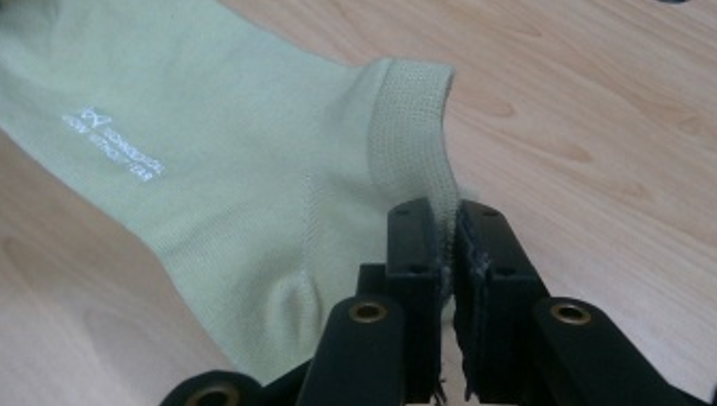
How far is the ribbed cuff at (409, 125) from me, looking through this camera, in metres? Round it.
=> 0.12 metres
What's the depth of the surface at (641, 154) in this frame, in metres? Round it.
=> 0.25 metres
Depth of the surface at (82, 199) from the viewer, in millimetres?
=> 251 millimetres
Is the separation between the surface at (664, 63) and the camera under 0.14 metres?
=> no
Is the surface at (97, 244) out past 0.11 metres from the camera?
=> yes
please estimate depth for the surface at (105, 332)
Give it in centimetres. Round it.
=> 22 centimetres
